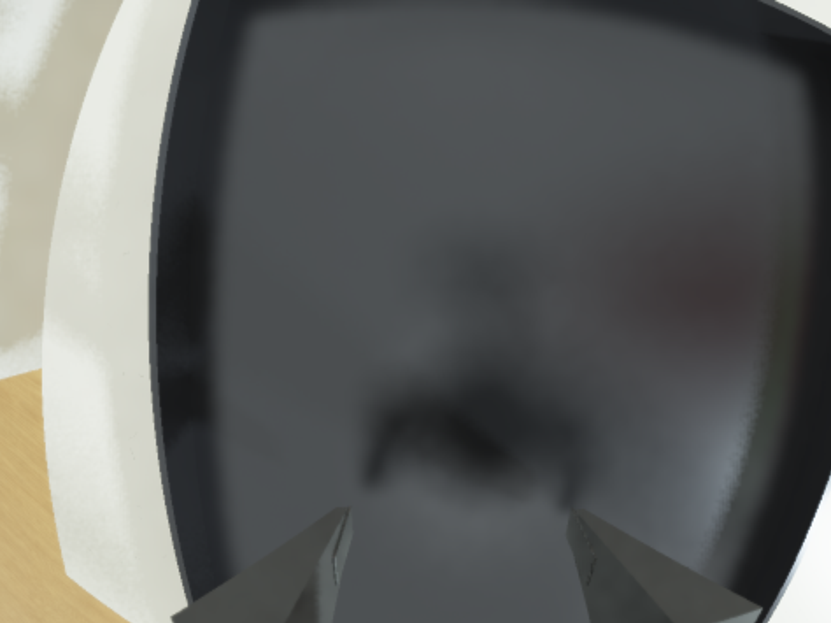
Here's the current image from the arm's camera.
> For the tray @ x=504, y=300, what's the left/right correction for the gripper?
right: 1.0 cm
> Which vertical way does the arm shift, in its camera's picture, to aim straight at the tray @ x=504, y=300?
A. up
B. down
A
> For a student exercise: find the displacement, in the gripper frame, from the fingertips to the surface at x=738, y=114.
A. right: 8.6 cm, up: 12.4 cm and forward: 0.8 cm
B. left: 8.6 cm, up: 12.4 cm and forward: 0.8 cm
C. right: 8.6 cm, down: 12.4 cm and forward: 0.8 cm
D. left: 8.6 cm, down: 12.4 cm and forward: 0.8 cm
A
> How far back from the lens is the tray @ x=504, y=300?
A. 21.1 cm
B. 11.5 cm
B
